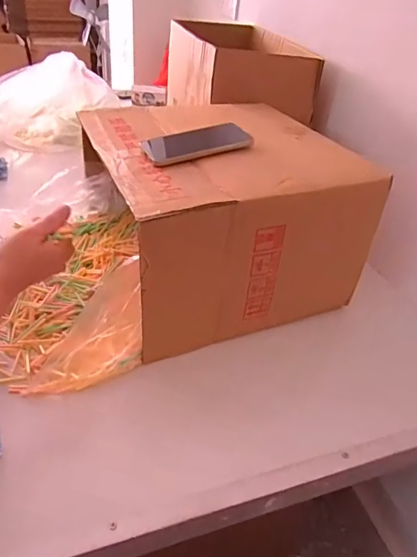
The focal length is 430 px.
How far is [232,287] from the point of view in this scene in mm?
625

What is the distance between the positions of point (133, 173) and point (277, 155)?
0.682 feet

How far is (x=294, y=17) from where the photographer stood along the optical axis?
49.49 inches

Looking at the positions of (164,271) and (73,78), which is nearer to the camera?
(164,271)

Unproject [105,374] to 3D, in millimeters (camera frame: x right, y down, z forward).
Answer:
(-143, 133, 597)

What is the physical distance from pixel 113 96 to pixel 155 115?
81.7 centimetres

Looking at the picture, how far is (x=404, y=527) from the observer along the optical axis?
953mm

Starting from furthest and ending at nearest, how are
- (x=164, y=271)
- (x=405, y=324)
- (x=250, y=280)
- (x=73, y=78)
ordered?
(x=73, y=78) → (x=405, y=324) → (x=250, y=280) → (x=164, y=271)

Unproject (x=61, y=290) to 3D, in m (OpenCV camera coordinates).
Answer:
(-0.240, 0.020, 0.702)

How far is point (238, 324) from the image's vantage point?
67.6 cm

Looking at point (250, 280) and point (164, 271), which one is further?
point (250, 280)

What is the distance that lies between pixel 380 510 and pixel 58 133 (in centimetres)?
130.8

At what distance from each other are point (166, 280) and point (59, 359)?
173mm

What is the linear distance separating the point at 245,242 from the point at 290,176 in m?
0.108

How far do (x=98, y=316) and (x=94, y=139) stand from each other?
0.285m

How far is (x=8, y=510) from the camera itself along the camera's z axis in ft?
1.679

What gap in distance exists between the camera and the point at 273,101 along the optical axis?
89.9 cm

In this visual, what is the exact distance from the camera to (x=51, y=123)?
1.246m

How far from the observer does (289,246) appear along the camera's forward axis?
61.5cm

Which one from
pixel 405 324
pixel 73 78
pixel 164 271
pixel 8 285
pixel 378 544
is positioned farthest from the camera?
pixel 73 78

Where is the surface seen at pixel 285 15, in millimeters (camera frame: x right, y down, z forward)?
(226, -776, 1269)

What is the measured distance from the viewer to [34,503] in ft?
1.737

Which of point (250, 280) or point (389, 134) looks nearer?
point (250, 280)
